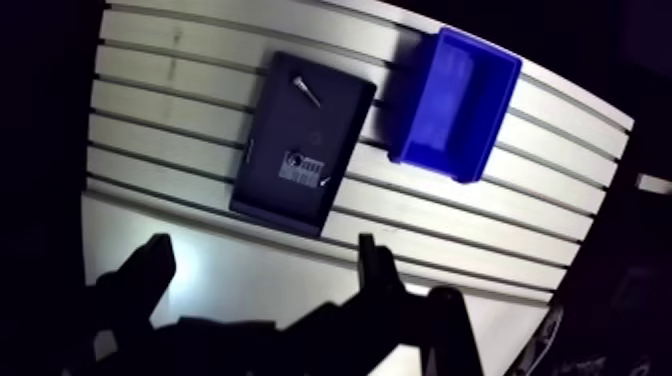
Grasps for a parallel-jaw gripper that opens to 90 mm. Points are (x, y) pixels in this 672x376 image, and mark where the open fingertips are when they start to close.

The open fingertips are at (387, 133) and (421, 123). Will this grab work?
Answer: Yes

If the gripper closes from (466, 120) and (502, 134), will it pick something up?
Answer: Yes

